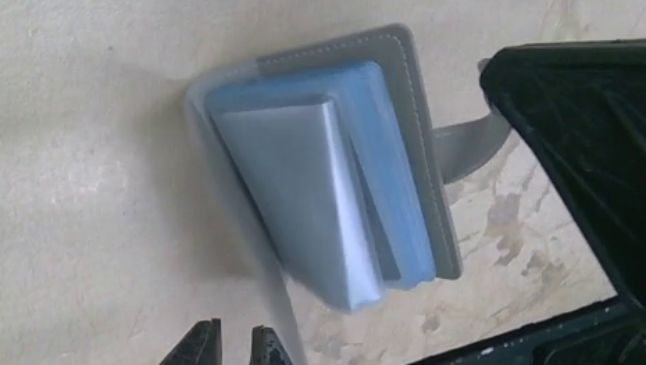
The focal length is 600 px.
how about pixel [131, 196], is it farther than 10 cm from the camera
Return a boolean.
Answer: true
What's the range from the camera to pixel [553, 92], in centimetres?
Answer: 16.3 cm
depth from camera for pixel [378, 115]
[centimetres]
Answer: 20.4 cm
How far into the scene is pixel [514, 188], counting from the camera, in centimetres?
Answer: 34.8 cm
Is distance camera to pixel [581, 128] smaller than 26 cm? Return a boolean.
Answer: true
